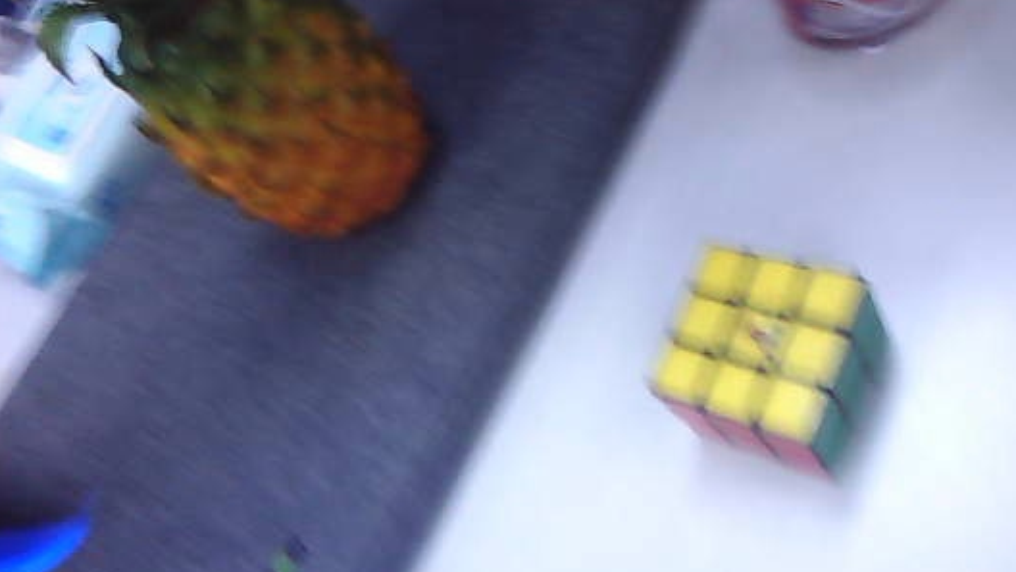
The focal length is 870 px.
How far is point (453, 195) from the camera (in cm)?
40.6
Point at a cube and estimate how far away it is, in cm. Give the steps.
Location: (774, 357)
Edges: (676, 320), (870, 384)
Apparent size = √((870 − 676)² + (384 − 320)²) = 204 px
Actual size ≈ 7.0 cm
Distance = focal length × actual size / apparent size = 870 × 7.0 / 204 = 29.9 cm
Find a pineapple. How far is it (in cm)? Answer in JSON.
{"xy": [270, 87], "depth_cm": 34.5}
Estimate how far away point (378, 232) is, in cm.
41.7
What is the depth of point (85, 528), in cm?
41.5
